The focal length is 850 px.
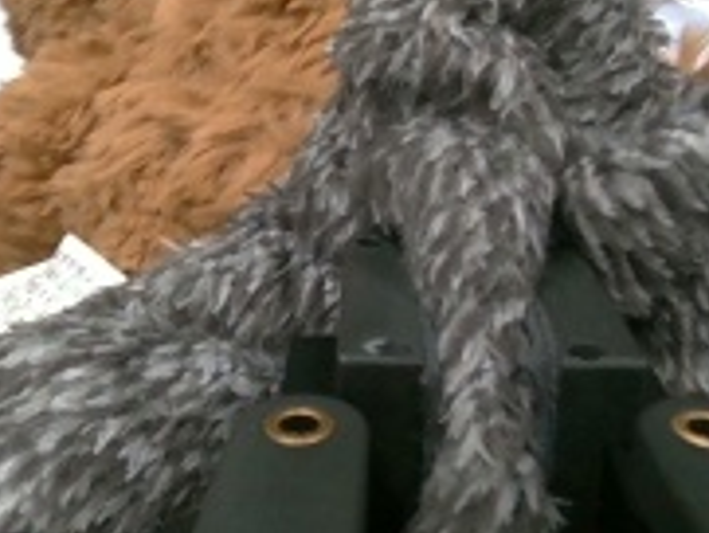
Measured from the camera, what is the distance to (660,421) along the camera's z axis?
0.071m

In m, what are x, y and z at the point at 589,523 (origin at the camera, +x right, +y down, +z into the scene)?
(0.021, 0.023, 0.077)

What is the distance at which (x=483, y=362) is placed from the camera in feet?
0.259

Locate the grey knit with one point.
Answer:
(479, 209)

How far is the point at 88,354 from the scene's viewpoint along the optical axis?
0.299 ft

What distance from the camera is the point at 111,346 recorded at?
9.3 centimetres

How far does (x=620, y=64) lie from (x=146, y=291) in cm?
6.5

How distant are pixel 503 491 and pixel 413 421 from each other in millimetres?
10

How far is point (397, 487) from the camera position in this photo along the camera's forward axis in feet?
0.256

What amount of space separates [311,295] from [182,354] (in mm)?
18

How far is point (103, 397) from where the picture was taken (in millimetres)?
88

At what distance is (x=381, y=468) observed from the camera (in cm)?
7.8

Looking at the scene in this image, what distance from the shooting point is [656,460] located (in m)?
0.067

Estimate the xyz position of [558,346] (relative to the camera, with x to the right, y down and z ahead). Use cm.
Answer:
(1.9, 0.7, 7.7)

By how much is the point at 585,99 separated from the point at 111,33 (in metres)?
0.137

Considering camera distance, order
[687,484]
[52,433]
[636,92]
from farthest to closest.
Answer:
[636,92] → [52,433] → [687,484]

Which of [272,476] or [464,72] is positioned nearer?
[272,476]
